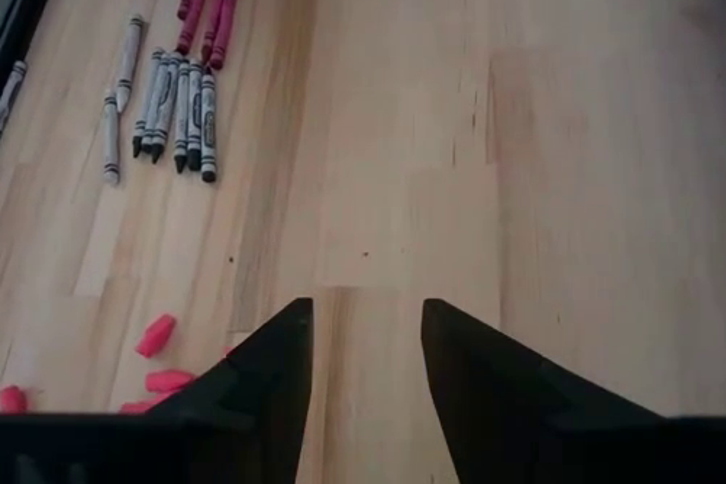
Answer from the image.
**If every pixel's x is replaced by image width minus x, does the grey paper-wrapped crayon seen at 19,70 then sit to the left or right of the magenta crayon seen at 225,26?**
right

**Keeping the magenta crayon seen at 225,26 visible while masking the grey paper-wrapped crayon seen at 19,70, from which side of the image should a card slide in: left or right?**
left

